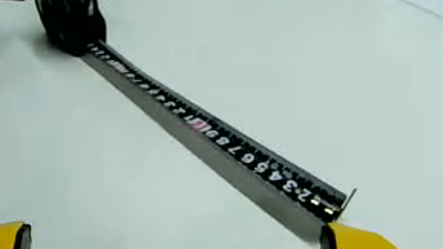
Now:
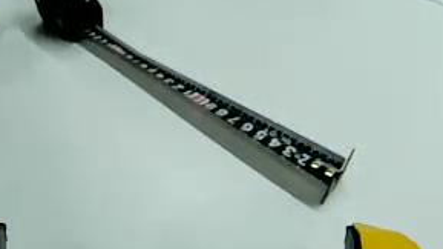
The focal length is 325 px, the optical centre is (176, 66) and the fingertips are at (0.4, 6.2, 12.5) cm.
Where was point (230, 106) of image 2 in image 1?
[232, 135]
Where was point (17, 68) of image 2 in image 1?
[18, 80]
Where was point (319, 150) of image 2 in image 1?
[320, 186]
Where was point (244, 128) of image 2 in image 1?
[245, 159]
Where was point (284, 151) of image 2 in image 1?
[284, 185]
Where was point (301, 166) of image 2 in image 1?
[301, 203]
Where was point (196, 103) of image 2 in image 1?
[197, 130]
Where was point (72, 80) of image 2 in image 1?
[73, 96]
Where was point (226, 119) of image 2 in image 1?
[226, 148]
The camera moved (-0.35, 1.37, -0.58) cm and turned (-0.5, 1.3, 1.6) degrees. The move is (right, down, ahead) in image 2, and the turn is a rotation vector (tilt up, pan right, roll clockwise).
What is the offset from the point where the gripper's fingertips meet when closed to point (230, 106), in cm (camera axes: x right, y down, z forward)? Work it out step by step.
Match in image 1: (232, 135)
Lens distortion: small
Without the rotation = (232, 135) rotated by (0.5, -1.3, -1.6) degrees = (226, 130)
Shift in y = 130 − 106 = 24 px
Pixels from centre = 130 − 66 = 64 px
Depth = (focal length × move down − pixels from centre × move ahead) / shift = (325 × 1.37 − 64 × (-0.58)) / 24 = (445.25 − (-37.12)) / 24 = 482.37 / 24 = 20.1 cm
Right of the camera = (x − centre x) × depth / focal length = (230 − 176) × 20.1 / 325 = 3.3 cm
Down from the camera = (y − centre y) × depth / focal length = (106 − 66) × 20.1 / 325 = 2.5 cm
From the fingertips = (right, down, depth) − fingertips = (3.3, 2.5, 20.1) − (0.4, 6.2, 12.5) = (2.9, -3.7, 7.6) cm
Is that point where the fingertips would close? no
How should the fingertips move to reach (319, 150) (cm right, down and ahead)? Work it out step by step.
Match in image 1: (320, 186)
Lens distortion: too large to triangulate
Depth ≈ 15.9 cm
Right of the camera ≈ 7.7 cm
Down from the camera ≈ 4.5 cm
From the fingertips = (right, down, depth) − fingertips = (7.7, 4.5, 15.9) − (0.4, 6.2, 12.5) = (7.3, -1.7, 3.4) cm
Is that point where the fingertips would close? no
